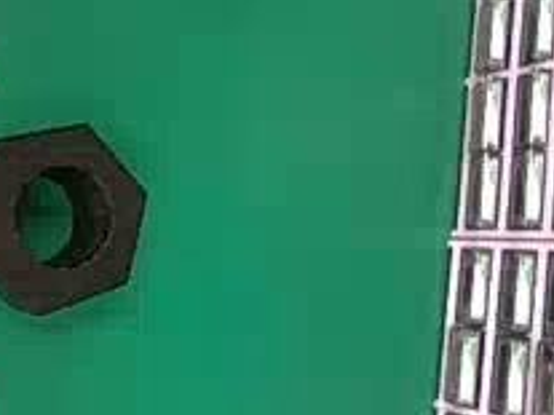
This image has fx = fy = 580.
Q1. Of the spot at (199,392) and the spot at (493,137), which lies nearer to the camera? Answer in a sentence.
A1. Between the spot at (199,392) and the spot at (493,137), the one more in the foreground is the spot at (199,392).

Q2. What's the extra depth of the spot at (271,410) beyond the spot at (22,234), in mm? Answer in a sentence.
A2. The difference in camera distance, the spot at (271,410) minus the spot at (22,234), is 118 millimetres.

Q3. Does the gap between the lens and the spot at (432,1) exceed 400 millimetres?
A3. yep

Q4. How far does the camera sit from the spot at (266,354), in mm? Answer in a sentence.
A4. In camera coordinates, the spot at (266,354) has a depth of 426 millimetres.

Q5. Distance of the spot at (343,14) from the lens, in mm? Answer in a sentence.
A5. The photo places the spot at (343,14) at a depth of 494 millimetres.

